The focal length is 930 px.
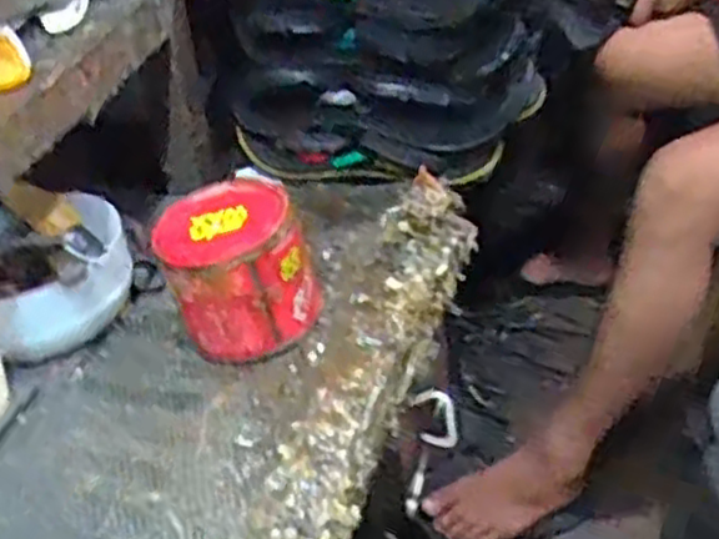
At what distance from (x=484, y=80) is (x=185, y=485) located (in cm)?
43.6

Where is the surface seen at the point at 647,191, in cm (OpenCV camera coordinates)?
(33.2, -9.0, 109.5)

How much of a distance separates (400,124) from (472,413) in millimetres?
724

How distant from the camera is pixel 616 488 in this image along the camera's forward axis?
1255 mm

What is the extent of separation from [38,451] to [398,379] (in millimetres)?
252

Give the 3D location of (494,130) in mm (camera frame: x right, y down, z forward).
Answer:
(120, -124, 837)

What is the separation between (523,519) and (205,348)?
70.0cm

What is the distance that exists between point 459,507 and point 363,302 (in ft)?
2.048

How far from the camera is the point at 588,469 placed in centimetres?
125.8

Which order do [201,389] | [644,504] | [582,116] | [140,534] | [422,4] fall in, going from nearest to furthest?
[140,534]
[201,389]
[422,4]
[644,504]
[582,116]

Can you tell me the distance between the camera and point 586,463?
4.084 feet

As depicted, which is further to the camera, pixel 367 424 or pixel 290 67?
pixel 290 67

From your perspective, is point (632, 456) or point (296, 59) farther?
point (632, 456)

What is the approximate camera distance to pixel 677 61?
1.310 meters

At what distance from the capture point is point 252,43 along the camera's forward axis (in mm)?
859

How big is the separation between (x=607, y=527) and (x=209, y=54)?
797 millimetres

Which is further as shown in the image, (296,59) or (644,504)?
(644,504)

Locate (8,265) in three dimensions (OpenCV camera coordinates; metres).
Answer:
(-0.274, -0.003, 0.713)

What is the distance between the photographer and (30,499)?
584 millimetres

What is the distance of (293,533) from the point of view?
0.546 meters

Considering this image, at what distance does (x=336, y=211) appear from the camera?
823 millimetres

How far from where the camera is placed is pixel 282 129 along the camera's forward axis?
0.889m

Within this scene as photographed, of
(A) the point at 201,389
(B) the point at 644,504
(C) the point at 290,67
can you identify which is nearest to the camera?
(A) the point at 201,389
